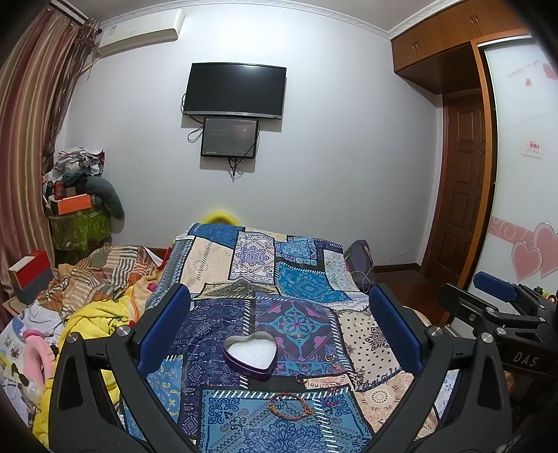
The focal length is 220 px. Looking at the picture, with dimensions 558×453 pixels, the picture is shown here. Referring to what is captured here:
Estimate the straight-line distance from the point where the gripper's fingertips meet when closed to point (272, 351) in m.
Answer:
0.28

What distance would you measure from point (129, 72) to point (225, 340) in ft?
6.86

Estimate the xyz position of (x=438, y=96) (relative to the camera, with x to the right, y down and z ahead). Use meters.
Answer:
(1.782, -1.437, 1.577)

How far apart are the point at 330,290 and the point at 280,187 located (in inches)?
40.62

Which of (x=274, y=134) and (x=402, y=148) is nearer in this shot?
(x=274, y=134)

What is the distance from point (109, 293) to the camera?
63.3 cm

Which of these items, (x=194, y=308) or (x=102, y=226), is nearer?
(x=194, y=308)

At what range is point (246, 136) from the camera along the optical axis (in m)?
1.41

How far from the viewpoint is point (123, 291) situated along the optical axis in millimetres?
697

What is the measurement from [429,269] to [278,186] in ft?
5.91

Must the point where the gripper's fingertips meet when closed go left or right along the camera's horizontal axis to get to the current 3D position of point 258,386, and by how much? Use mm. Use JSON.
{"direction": "left", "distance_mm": 34}

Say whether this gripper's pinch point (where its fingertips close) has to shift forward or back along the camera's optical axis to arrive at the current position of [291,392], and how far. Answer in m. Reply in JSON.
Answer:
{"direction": "forward", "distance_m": 0.144}

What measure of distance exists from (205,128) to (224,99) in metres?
0.26

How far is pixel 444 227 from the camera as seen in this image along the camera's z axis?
1.69 meters

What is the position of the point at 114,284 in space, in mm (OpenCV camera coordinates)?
(-749, 269, 727)

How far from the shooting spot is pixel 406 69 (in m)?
1.34

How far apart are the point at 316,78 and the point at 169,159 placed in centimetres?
133.4

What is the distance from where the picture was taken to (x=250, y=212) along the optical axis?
165.4cm

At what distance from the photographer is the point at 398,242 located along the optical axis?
198.2cm

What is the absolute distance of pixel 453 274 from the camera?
150.6 cm

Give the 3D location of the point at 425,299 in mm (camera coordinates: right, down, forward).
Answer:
(1351, 697, 1560)

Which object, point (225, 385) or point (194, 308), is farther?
point (194, 308)

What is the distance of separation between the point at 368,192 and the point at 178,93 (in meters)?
1.79

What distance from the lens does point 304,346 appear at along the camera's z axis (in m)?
0.39

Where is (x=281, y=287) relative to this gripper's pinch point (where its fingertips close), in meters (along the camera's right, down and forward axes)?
(0.004, 0.171, 0.550)

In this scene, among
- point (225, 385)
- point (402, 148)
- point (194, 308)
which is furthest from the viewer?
point (402, 148)

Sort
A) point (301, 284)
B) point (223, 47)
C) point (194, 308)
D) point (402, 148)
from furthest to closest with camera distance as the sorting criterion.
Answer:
point (402, 148)
point (223, 47)
point (301, 284)
point (194, 308)
